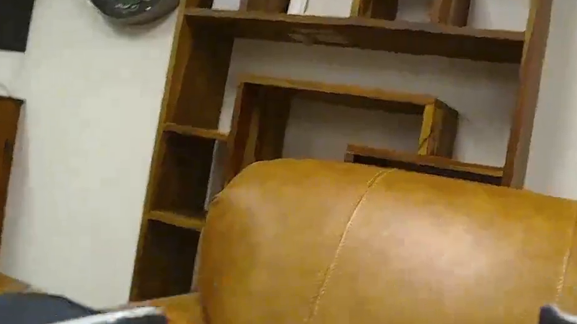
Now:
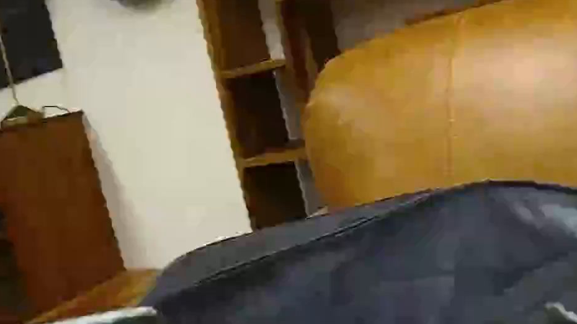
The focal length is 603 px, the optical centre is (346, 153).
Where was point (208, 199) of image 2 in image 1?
[103, 235]
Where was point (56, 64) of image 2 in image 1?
[19, 47]
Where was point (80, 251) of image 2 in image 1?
out of view
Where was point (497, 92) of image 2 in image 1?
[380, 254]
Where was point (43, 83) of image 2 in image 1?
out of view
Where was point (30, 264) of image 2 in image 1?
out of view
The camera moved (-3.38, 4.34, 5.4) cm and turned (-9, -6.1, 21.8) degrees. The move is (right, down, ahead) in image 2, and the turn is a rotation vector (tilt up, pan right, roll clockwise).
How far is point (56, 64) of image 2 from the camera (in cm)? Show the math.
Match in image 1: (19, 47)
Lens distortion: too large to triangulate
Depth by eye ≈ 263.9 cm
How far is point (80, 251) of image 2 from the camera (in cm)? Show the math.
Match in image 1: out of view, so can't triangulate
Depth by eye ≈ 253.7 cm
